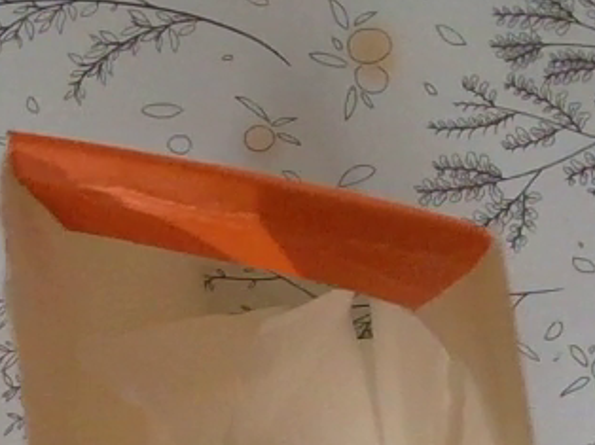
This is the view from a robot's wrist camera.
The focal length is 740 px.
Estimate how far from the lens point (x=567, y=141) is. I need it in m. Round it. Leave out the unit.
0.22
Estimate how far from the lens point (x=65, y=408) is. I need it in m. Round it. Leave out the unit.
0.19
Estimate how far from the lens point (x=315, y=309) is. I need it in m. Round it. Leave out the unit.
0.20
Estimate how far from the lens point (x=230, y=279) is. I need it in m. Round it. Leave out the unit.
0.20
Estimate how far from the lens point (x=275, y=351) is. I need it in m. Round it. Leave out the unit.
0.20
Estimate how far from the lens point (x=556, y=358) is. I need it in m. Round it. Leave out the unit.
0.21
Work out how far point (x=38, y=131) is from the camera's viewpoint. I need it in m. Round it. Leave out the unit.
0.21
